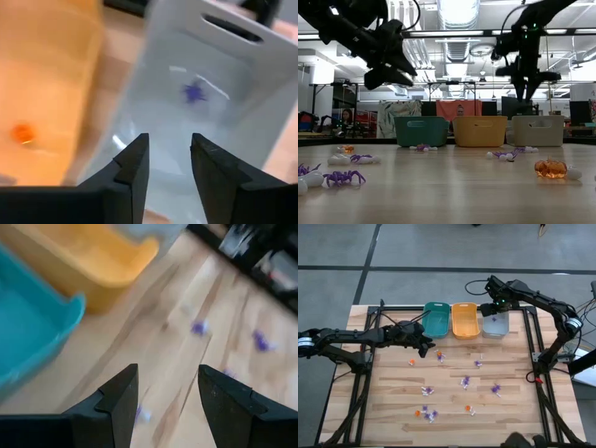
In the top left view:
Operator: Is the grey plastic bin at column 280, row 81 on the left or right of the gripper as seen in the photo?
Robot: Right
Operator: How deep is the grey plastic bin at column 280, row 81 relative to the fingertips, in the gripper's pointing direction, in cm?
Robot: 9.0 centimeters
